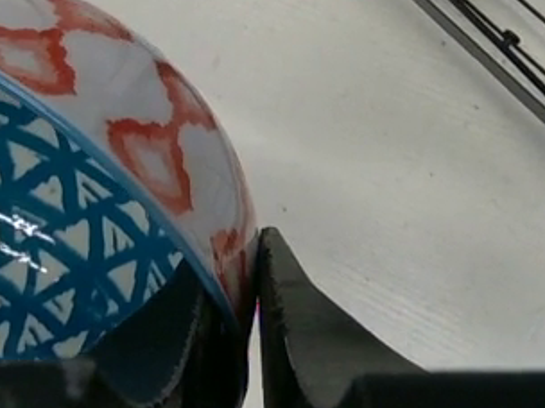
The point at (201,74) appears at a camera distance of 15.9 in.
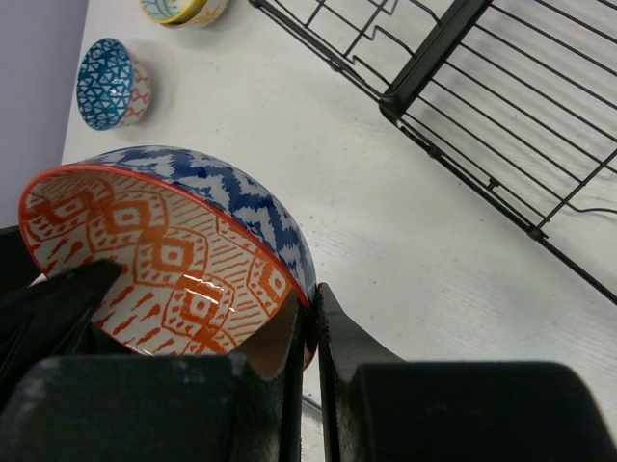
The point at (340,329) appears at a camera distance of 3.7 in.
